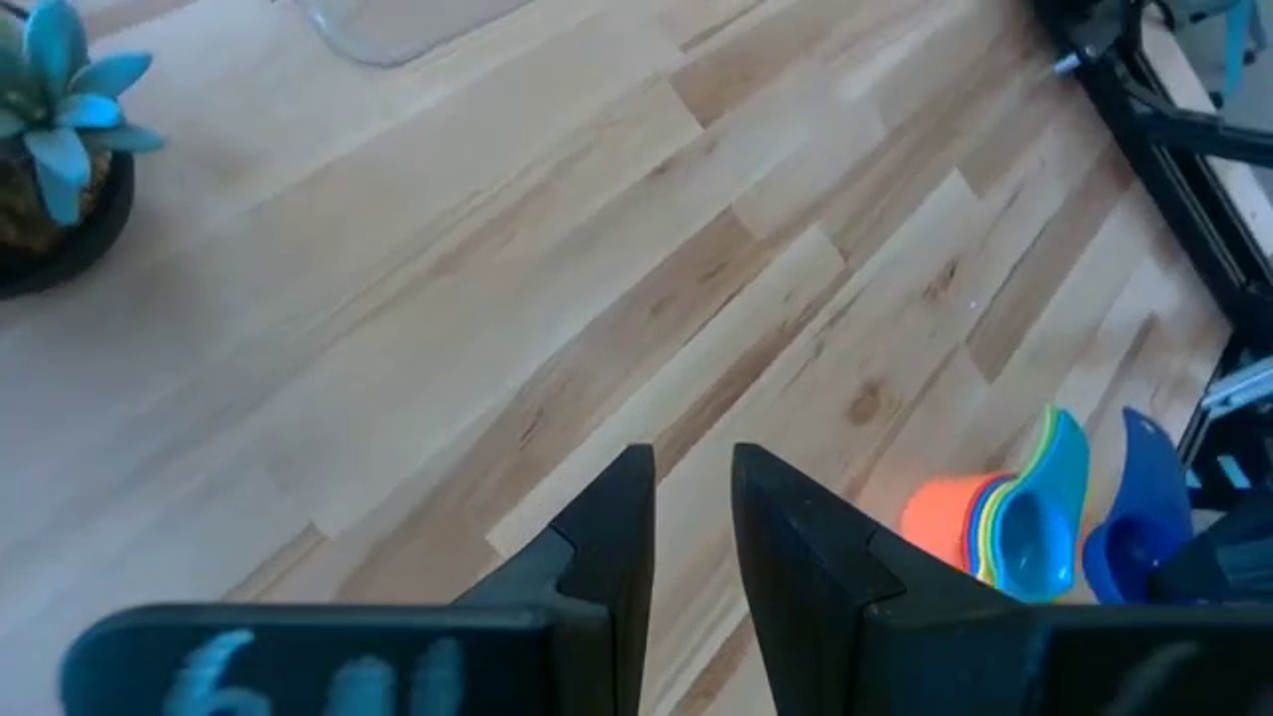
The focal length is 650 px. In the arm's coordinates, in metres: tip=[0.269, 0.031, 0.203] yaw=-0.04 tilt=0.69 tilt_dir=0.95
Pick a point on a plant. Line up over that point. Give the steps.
Plant: pixel (64, 122)
Where the gripper would land: (471, 493)
Error right in the image: about -0.137 m
Error up in the image: about 0.101 m
Image right, in the arm's axes = (cos(yaw), sin(yaw)) = (cos(-0.04), sin(-0.04)) = (0.999, -0.040)
Image up, in the arm's axes = (-sin(yaw), cos(yaw)) = (0.040, 0.999)
Move = error right * image right + error up * image up = -0.137 * (0.999, -0.040) + 0.101 * (0.040, 0.999) = (-0.133, 0.106) m
New position = tip + move = (0.269, 0.031) + (-0.133, 0.106) = (0.136, 0.137) m
Length of the move = sqrt((-0.133)^2 + 0.106^2) = 0.170 m
Lined up before moving (within 0.02 m)? 0.170 >= 0.02, so no
